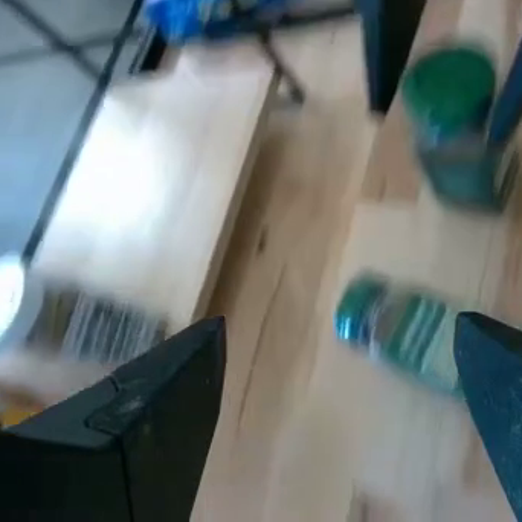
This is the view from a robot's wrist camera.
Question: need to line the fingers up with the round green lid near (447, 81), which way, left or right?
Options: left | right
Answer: right

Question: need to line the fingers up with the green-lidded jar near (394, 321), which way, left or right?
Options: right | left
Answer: right

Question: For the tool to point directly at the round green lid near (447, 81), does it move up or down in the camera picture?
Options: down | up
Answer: up

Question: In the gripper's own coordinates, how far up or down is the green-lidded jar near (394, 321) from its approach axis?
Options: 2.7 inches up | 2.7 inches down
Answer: 2.7 inches down

